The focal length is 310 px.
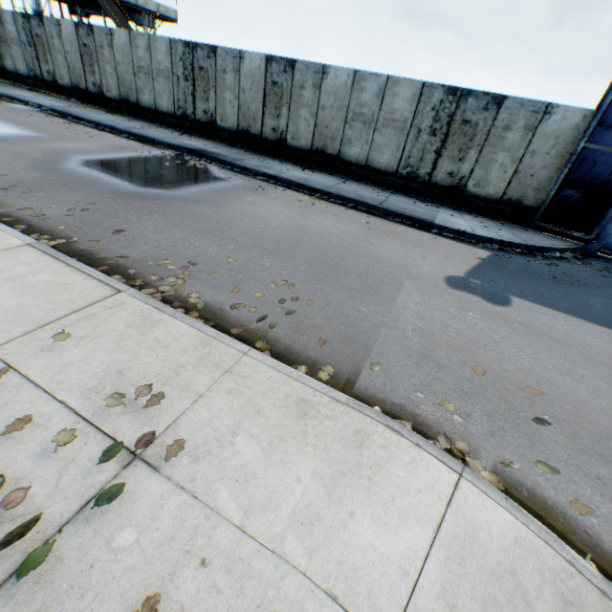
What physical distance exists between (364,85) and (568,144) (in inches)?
263

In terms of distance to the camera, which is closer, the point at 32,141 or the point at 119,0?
the point at 32,141

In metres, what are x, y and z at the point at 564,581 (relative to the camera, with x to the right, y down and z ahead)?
(1.76, 1.88, 2.08)

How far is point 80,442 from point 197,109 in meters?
15.8

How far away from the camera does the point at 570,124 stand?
896 cm

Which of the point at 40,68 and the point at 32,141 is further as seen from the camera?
the point at 40,68

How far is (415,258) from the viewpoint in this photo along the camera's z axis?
697cm

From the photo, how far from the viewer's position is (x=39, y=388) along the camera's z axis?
2.59 meters

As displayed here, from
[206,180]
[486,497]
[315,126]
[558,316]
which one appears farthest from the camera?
[315,126]

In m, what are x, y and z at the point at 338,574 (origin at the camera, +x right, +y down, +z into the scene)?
(0.20, 1.67, 1.91)

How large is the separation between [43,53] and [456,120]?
21.6 m

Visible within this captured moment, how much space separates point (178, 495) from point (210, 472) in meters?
0.25

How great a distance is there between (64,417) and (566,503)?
14.3ft

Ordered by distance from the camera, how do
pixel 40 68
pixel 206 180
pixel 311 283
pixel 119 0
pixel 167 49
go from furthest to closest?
pixel 119 0
pixel 40 68
pixel 167 49
pixel 206 180
pixel 311 283

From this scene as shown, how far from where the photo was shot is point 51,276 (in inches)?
152

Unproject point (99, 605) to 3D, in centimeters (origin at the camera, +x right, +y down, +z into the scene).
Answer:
(-110, 159, 163)

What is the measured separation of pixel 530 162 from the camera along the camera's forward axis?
9727 millimetres

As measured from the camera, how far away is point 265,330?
4016 millimetres

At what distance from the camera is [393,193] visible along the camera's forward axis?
11.2 meters

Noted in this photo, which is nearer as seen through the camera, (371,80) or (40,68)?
(371,80)

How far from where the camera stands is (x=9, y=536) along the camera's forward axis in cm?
174

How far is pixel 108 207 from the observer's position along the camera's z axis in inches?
253

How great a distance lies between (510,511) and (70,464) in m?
3.32
